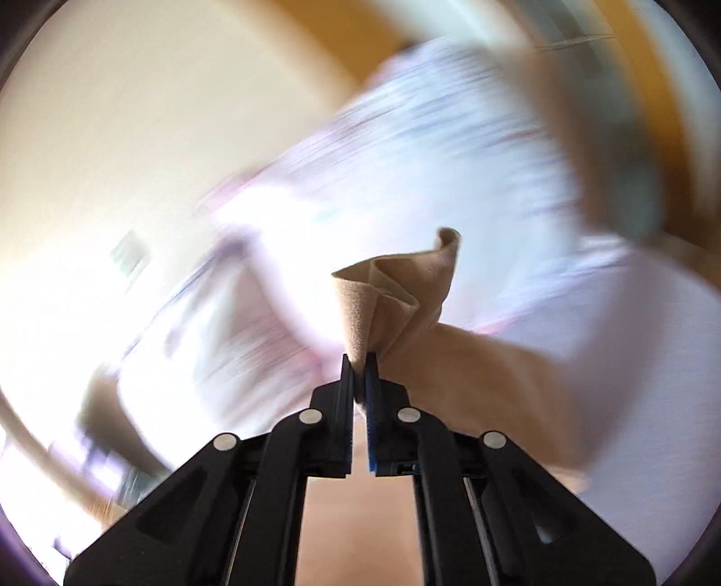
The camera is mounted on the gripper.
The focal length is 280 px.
In this image, which is closer: the spot at pixel x=326, y=514 or the spot at pixel x=225, y=150?
the spot at pixel x=326, y=514

Camera-wise, the spot at pixel x=214, y=359 or the spot at pixel x=569, y=409, which is closer?
the spot at pixel x=569, y=409

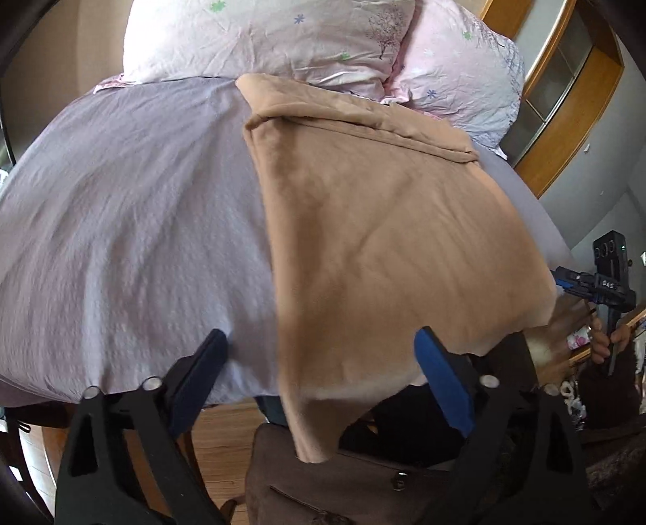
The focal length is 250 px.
In this image, which is closer: the spot at pixel x=469, y=338 or the spot at pixel x=264, y=381?
the spot at pixel x=264, y=381

Camera-wise, the spot at pixel x=330, y=470 or the spot at pixel x=203, y=260, which is closer?
the spot at pixel x=203, y=260

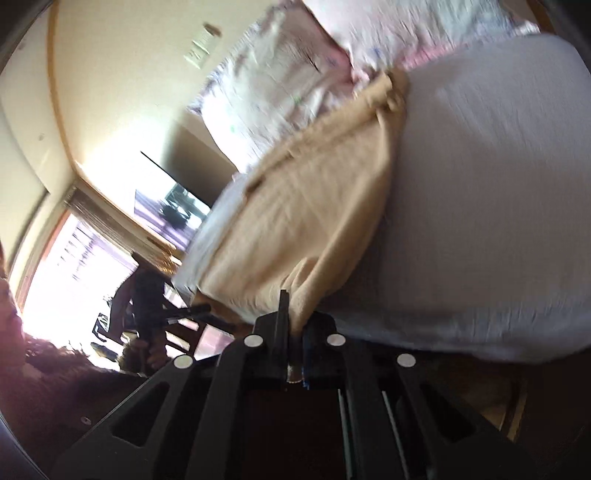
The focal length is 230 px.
In this image, which is closer: the spot at pixel x=371, y=99 or the spot at pixel x=463, y=103?
the spot at pixel x=463, y=103

Camera-wise, the spot at pixel x=102, y=247 or the spot at pixel x=235, y=109, which is closer?
the spot at pixel x=235, y=109

